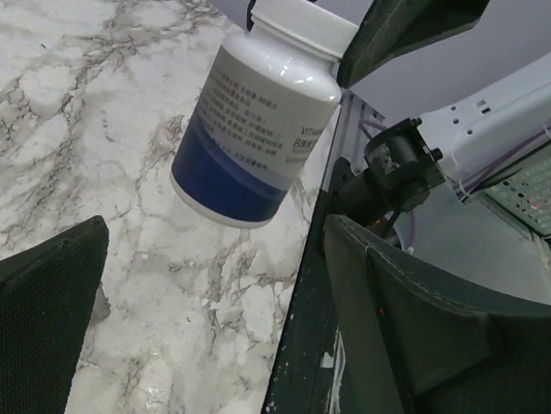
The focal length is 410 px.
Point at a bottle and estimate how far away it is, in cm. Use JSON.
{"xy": [269, 98], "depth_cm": 13.6}
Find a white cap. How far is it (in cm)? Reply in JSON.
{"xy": [280, 8], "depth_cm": 13.2}
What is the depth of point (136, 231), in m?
0.37
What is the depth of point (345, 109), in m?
0.74
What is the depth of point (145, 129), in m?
0.45
